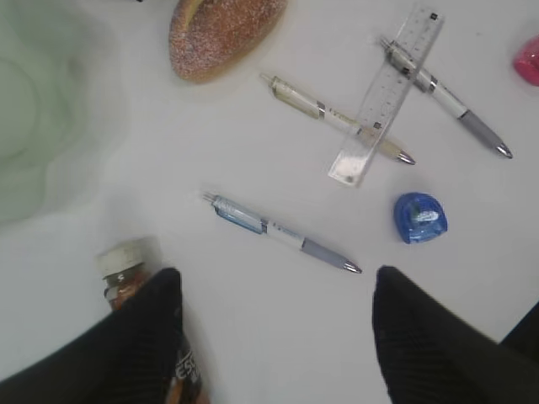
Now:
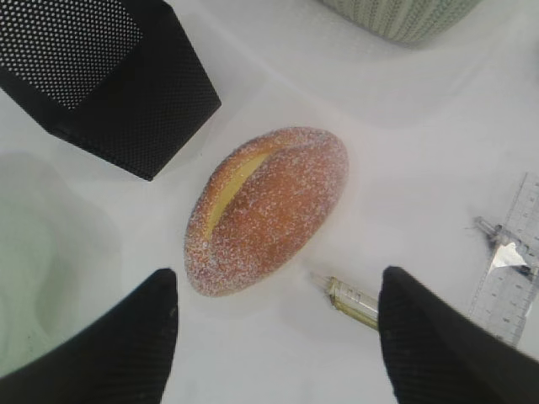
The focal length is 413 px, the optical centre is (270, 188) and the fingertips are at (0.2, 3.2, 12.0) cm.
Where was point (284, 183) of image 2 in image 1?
out of view
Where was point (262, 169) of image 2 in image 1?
out of view
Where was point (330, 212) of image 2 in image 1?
[272, 15]
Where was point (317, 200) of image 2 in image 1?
[262, 2]
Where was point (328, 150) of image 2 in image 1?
out of view
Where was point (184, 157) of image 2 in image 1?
out of view
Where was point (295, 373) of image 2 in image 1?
[247, 141]
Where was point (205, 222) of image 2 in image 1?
[183, 16]
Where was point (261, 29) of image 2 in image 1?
out of view
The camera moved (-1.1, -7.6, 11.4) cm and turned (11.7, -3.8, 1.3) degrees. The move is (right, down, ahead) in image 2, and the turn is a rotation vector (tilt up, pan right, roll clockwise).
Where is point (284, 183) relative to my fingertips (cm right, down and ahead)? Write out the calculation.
Match in image 1: out of view, so can't triangulate
Estimated depth ≈ 20.1 cm
Right of the camera = (x - centre x) × depth / focal length = (284 - 270) × 20.1 / 413 = 0.7 cm
Down from the camera = (y - centre y) × depth / focal length = (183 - 188) × 20.1 / 413 = -0.2 cm
Offset = (right, down, depth) - fingertips = (0.7, -0.2, 20.1) - (0.2, 3.2, 12.0) = (0.5, -3.4, 8.1) cm
Would the fingertips close on that exact spot? no
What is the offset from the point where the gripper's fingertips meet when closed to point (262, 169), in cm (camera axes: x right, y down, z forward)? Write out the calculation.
Match in image 1: out of view, so can't triangulate
Estimated depth ≈ 20.4 cm
Right of the camera = (x - centre x) × depth / focal length = (262 - 270) × 20.4 / 413 = -0.4 cm
Down from the camera = (y - centre y) × depth / focal length = (169 - 188) × 20.4 / 413 = -0.9 cm
Offset = (right, down, depth) - fingertips = (-0.4, -0.9, 20.4) - (0.2, 3.2, 12.0) = (-0.6, -4.1, 8.4) cm
Would the fingertips close on that exact spot? no
